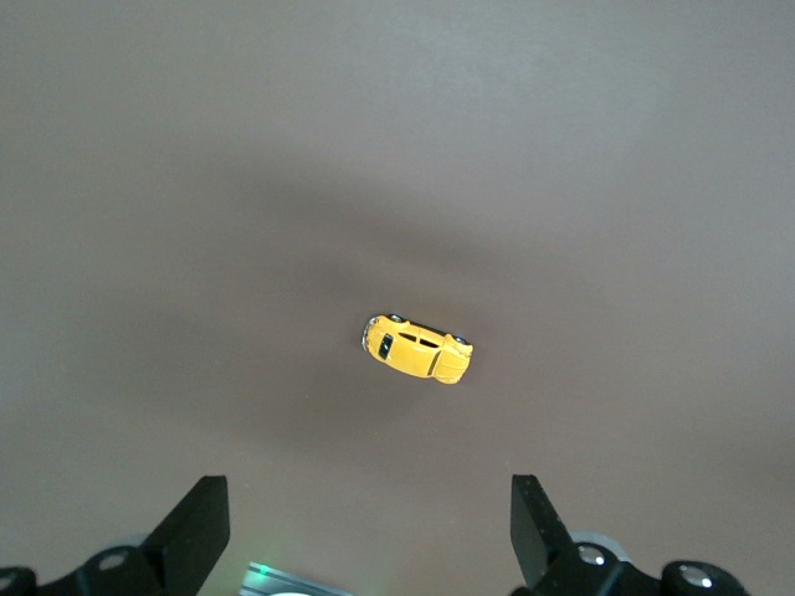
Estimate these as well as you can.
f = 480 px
What's the depth of the yellow beetle car in this frame (centimeters)? Answer in JSON. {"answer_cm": 46.0}
Report the longest visible dimension of the yellow beetle car. I need it in centimeters. Answer in JSON. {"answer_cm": 10.9}
Would the yellow beetle car go between two walls 2.4 cm apart? Answer in JSON. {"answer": false}
